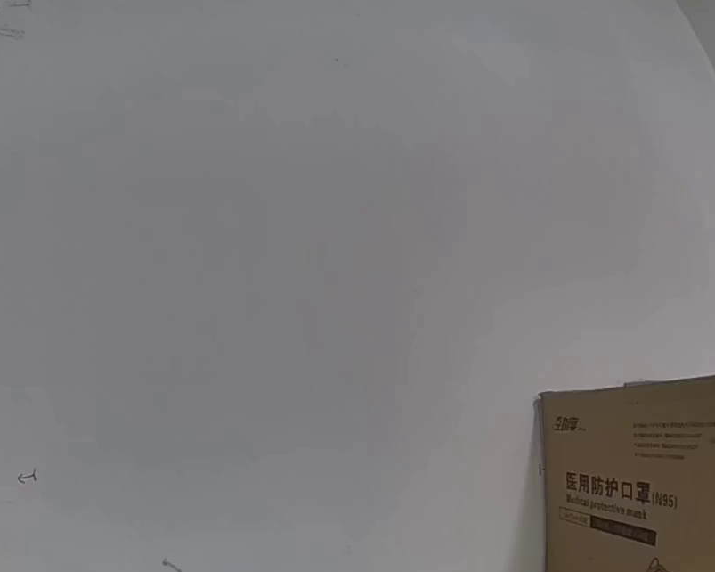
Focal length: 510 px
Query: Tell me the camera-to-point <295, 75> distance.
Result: approx. 133.1 cm
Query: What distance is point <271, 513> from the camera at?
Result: approx. 101.7 cm
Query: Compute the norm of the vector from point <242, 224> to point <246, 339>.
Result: approx. 27.6 cm
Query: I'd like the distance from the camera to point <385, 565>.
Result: approx. 104.5 cm
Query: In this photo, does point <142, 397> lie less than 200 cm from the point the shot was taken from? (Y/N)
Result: Y
